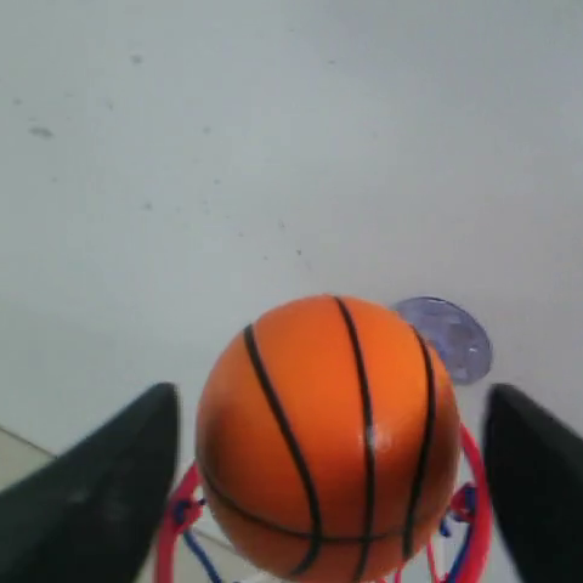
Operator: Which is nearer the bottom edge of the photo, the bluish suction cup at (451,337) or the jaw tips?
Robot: the jaw tips
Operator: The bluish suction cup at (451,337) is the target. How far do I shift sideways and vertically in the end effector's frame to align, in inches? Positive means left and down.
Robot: (-1.7, 1.1)
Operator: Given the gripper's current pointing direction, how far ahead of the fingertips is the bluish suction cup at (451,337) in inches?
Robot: 3.7
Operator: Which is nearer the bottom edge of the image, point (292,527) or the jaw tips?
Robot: point (292,527)
